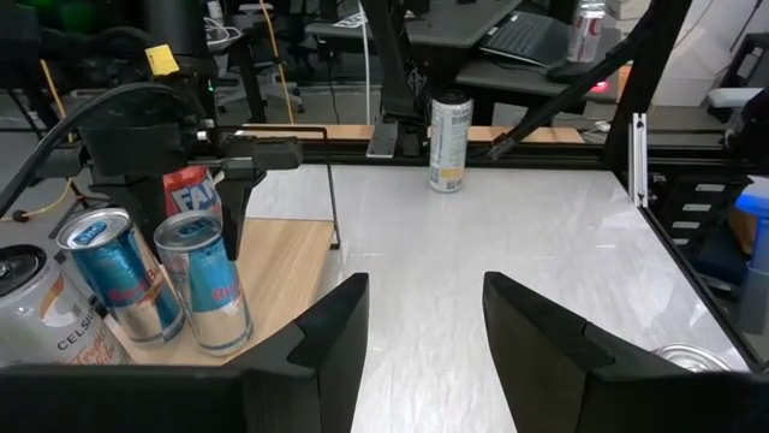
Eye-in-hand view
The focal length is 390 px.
To be in line with the red can @ (188, 184), the fingertips should slide 22.0 cm to the left.
The photo places the red can @ (188, 184) at a depth of 40.4 cm.
